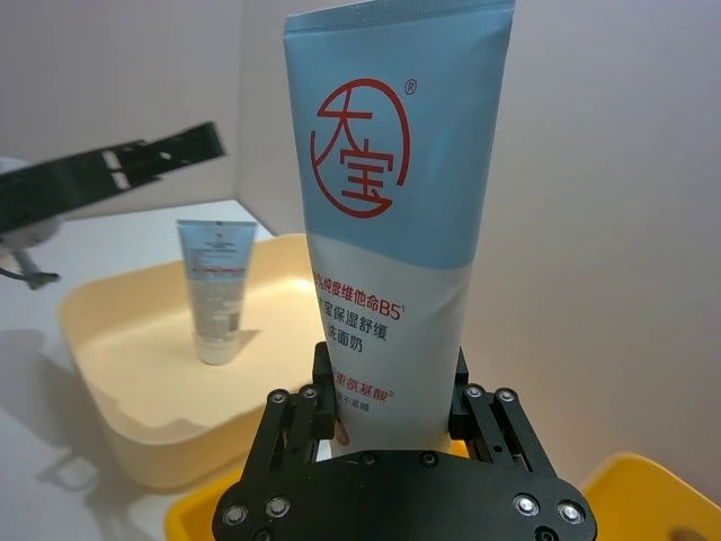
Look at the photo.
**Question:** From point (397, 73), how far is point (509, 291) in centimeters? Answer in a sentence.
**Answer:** I get 36.4 cm.

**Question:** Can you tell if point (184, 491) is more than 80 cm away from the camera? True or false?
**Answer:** False.

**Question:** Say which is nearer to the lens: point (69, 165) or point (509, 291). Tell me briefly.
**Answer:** Should be point (69, 165).

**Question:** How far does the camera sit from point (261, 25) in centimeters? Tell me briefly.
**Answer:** Roughly 67.2 cm from the viewpoint.

